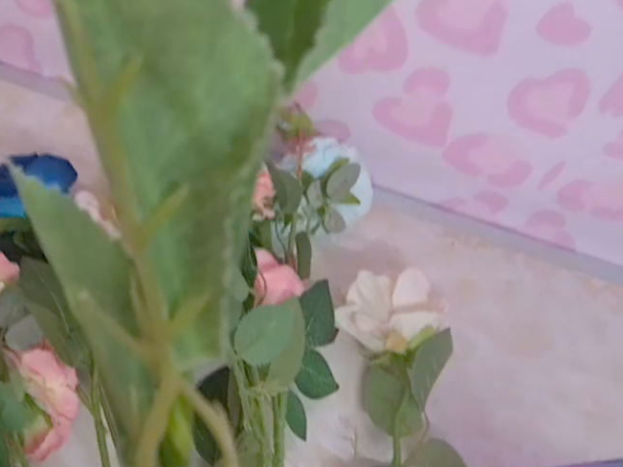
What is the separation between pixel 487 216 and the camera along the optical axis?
66.1 cm

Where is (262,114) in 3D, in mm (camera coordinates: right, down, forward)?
(-7, -14, 78)

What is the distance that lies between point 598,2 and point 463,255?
0.218 metres

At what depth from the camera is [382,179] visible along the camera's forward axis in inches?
24.99

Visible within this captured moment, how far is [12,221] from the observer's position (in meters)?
0.424

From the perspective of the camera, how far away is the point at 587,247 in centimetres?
68.0

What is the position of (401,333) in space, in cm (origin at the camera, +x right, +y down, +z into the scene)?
(5.8, 6.5, 50.4)

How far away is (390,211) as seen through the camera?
60.9 centimetres

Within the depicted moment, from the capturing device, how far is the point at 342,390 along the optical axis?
49.8cm

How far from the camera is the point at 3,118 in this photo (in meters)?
0.511

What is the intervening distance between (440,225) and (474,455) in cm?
18.8

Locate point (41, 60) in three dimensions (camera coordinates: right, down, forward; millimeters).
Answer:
(-255, -152, 556)

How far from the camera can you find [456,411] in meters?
0.524

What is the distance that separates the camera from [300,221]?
1.754ft
